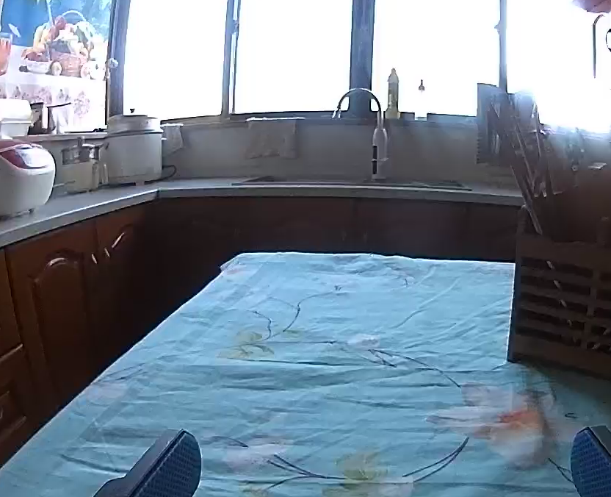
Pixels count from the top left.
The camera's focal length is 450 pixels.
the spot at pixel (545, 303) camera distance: 34.1 centimetres.
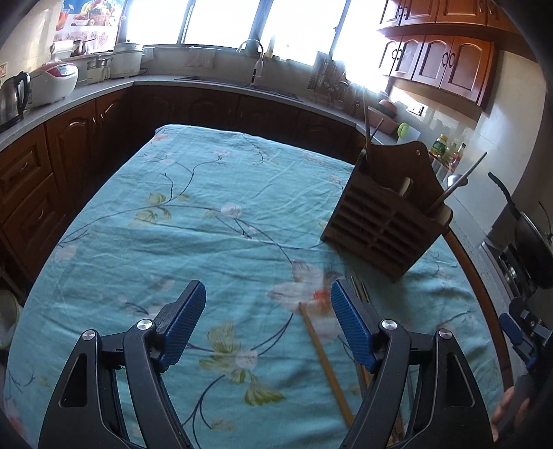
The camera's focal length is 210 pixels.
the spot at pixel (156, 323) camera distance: 7.3 centimetres.
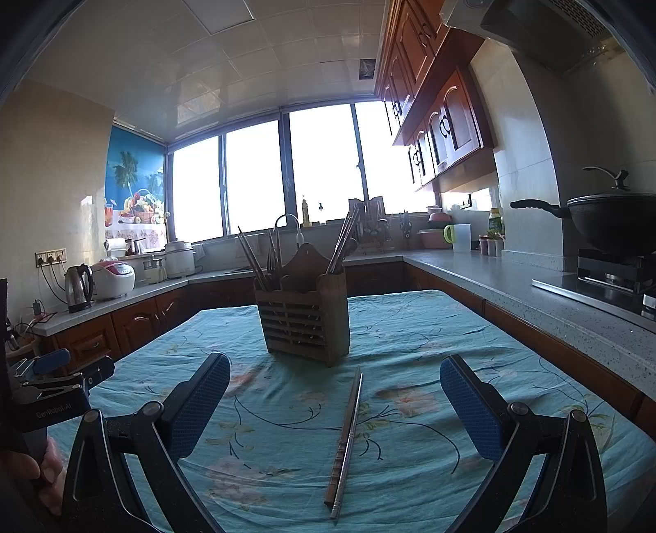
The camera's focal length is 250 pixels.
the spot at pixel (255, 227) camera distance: 222.3 centimetres.
